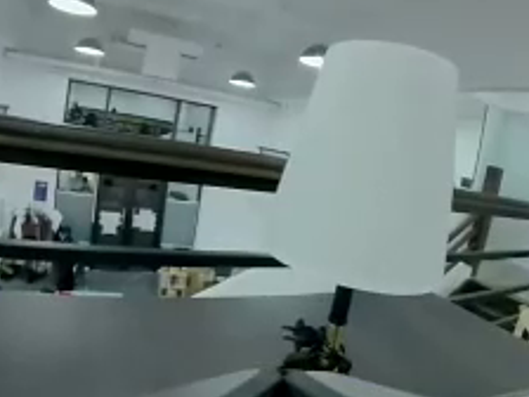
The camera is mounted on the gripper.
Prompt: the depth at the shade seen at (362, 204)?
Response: about 234 millimeters

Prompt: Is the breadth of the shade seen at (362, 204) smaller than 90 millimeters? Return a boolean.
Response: false

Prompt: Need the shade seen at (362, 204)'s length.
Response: about 172 millimeters

